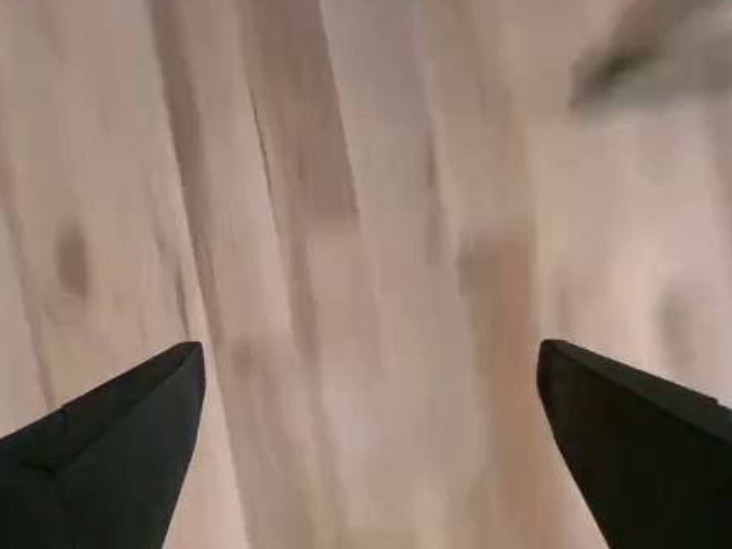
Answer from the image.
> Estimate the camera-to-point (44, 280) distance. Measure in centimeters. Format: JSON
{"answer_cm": 26.7}
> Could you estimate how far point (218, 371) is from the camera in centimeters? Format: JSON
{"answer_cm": 27.0}
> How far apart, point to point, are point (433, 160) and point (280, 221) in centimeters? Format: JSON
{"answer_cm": 8.4}
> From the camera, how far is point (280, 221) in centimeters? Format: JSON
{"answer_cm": 27.0}
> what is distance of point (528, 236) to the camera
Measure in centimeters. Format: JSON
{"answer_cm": 27.3}
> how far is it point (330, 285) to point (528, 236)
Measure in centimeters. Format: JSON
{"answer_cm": 10.3}
